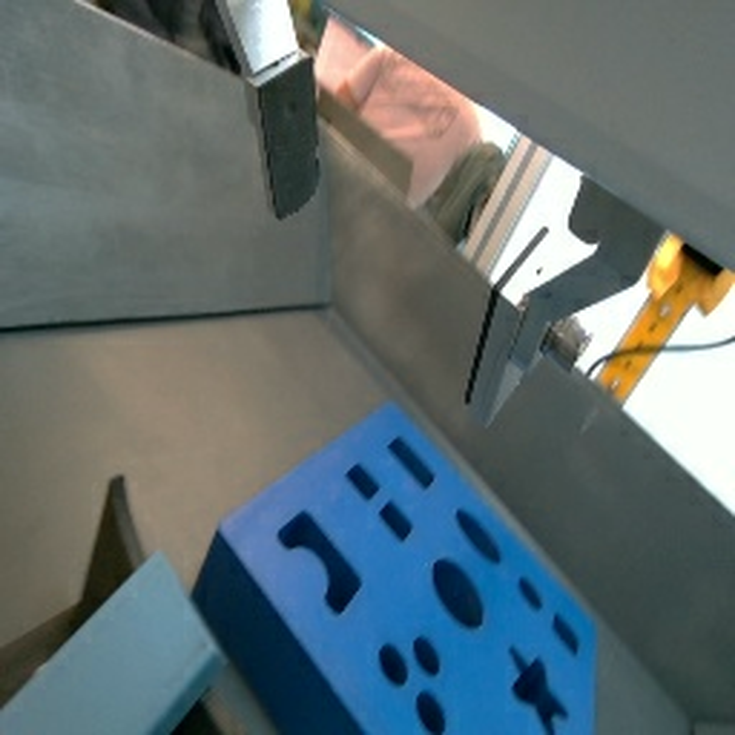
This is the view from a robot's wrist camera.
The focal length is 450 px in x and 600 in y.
Q1. Along the viewing direction, how far away is the point at x=345, y=170?
1: 25 inches
2: 12 inches
3: 17 inches
4: 8 inches
A1. 1

Q2. Could you estimate how far the point at x=532, y=159 is from the camera?
1: 104 inches
2: 22 inches
3: 36 inches
4: 61 inches
A2. 2

Q3. How far into the scene is the point at x=35, y=104, counting from the camera?
1: 13 inches
2: 7 inches
A3. 1

Q4. From the camera's viewpoint, is the point at x=386, y=377 closer in than the point at x=38, y=144?
1: Yes
2: No
A4. 2

Q5. From this vantage point, how far off is the point at x=440, y=489?
1: 15 inches
2: 7 inches
3: 4 inches
A5. 1

